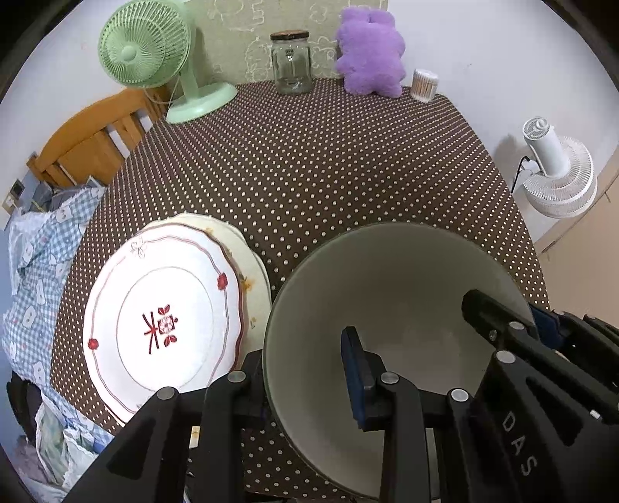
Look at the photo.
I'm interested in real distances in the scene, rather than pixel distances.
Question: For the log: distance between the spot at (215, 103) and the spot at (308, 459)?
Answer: It comes to 0.545 meters.

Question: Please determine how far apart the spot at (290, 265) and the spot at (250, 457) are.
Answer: Around 0.179 meters, point to point.

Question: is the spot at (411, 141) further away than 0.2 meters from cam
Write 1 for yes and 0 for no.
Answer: 1

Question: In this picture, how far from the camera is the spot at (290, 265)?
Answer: Maybe 0.221 meters.

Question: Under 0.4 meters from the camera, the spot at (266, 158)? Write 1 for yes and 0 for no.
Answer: 1

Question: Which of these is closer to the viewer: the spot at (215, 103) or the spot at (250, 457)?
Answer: Pretty sure it's the spot at (250, 457).

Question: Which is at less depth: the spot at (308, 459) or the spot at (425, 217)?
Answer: The spot at (308, 459) is nearer the lens.

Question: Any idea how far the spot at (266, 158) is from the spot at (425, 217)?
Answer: approx 0.214 meters

